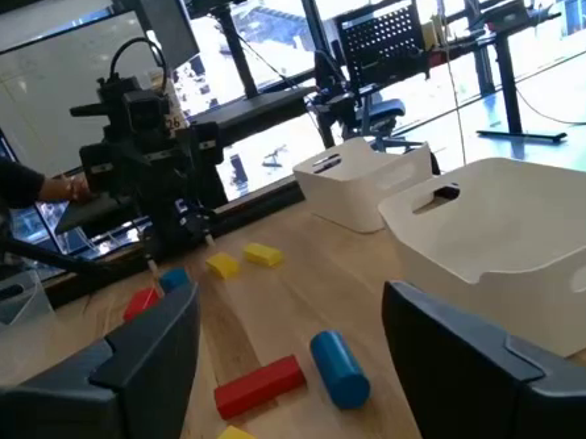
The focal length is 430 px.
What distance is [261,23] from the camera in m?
3.414

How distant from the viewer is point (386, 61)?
247.6 cm

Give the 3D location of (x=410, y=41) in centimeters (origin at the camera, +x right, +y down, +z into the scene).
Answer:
(65.7, -101.0, 249.0)

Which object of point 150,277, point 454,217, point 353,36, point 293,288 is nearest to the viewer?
point 454,217

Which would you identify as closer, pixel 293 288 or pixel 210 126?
pixel 293 288

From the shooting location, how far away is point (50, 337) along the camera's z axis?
593mm

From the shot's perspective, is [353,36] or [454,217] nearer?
[454,217]

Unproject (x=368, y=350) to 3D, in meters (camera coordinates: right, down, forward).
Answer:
(0.064, 0.113, 0.374)

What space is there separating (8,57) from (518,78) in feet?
13.120

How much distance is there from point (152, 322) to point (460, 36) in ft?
10.576

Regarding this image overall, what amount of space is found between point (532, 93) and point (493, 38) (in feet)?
4.394

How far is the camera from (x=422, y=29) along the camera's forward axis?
2.500m

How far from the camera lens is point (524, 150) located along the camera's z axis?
9.962 feet

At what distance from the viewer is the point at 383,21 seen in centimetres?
241.5

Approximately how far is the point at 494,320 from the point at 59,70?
123.70 inches

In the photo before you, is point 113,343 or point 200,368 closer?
point 113,343

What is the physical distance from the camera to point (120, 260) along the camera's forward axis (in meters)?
0.759

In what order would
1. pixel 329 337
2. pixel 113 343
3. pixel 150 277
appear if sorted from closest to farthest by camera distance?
pixel 113 343 → pixel 329 337 → pixel 150 277

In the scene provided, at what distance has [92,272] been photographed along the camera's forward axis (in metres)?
0.706

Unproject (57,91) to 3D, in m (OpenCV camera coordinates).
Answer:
(-1.587, -0.865, 2.745)

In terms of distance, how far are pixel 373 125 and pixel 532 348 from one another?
3475 millimetres

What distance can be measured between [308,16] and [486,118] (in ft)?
5.626

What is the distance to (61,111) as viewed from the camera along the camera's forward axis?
277.7 cm
